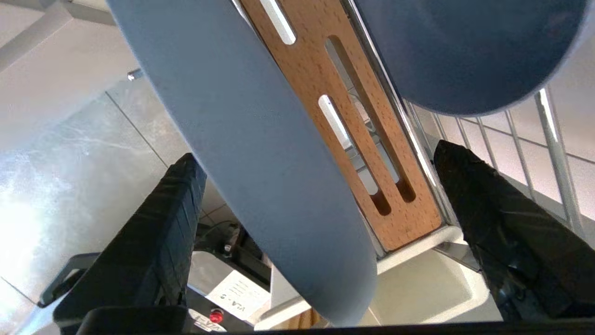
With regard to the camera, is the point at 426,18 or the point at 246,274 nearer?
the point at 426,18

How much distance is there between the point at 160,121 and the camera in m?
0.704

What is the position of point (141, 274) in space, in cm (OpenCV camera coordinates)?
(-3.9, 2.6, 7.6)

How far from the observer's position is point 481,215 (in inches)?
3.95

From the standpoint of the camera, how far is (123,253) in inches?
3.20

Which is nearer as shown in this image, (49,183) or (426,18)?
(426,18)

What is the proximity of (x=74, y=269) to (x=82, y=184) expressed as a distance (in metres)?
0.246

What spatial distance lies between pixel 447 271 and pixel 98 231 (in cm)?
93.6

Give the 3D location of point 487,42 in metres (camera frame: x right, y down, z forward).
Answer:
(0.100, -0.067, 0.155)

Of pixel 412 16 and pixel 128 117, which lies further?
pixel 128 117

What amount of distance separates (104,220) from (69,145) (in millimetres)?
223

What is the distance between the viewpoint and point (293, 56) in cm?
16.4

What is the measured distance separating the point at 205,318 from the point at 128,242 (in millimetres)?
670

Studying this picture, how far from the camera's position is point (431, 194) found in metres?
0.189

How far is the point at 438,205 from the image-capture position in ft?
0.632

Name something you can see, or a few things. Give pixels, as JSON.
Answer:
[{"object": "pale-blue plate", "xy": [261, 177]}]

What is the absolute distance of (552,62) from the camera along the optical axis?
0.363 feet

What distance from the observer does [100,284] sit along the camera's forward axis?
0.073 meters
